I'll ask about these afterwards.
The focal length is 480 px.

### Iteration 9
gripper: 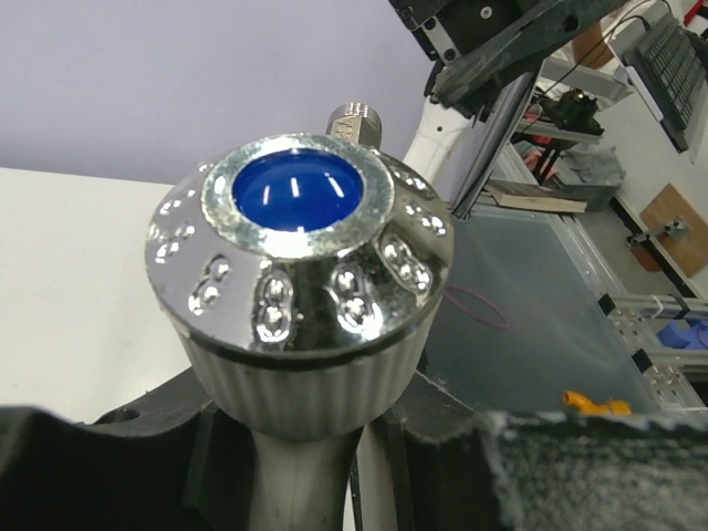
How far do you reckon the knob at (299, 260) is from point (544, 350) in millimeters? 784mm
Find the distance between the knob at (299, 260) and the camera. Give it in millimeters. 60mm
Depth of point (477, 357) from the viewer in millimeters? 721mm

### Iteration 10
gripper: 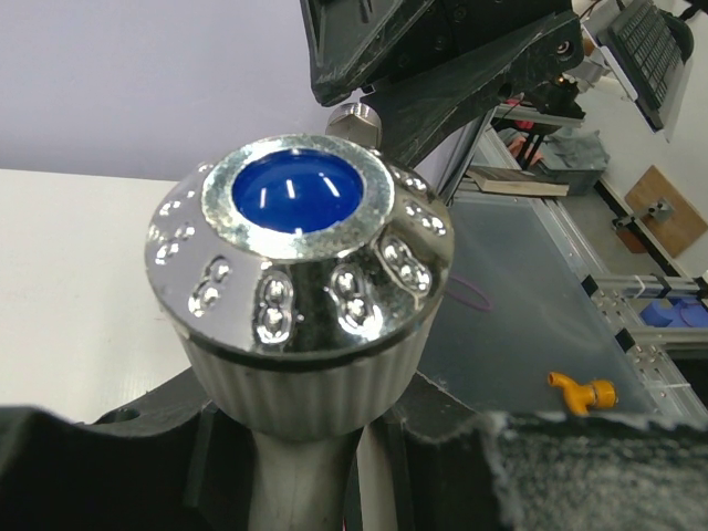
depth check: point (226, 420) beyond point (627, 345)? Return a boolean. false
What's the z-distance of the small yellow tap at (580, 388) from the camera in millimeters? 688mm
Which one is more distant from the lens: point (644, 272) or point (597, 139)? point (597, 139)
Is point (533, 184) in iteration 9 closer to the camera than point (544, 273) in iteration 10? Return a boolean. false
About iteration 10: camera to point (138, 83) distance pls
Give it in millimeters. 741mm
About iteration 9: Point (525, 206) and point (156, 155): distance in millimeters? 743mm
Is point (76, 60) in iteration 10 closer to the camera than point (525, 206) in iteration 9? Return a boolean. true
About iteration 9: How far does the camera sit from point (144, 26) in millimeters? 683mm
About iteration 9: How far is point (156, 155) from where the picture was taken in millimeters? 833mm
